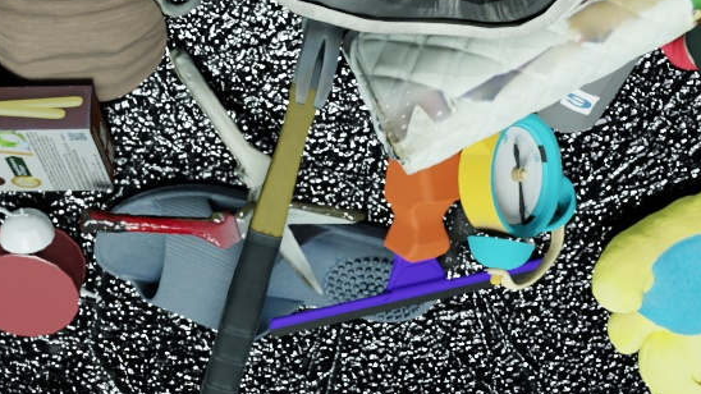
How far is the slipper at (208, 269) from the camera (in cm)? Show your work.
Opposite edges: (92, 256), (390, 256)
Physical size across the view ≈ 21.8 cm
Size in the image = 390 - 92 = 298 px
Focal length ≈ 1170 px
Distance = focal length * physical size / size in the image = 1170 * 21.8 / 298 = 85.6 cm
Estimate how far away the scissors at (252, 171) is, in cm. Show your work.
Opposite edges: (166, 51), (351, 221)
Physical size across the view ≈ 17.2 cm
Size in the image = sqrt((351 - 166)^2 + (221 - 51)^2) = 251 px
Distance = focal length * physical size / size in the image = 1170 * 17.2 / 251 = 80.2 cm
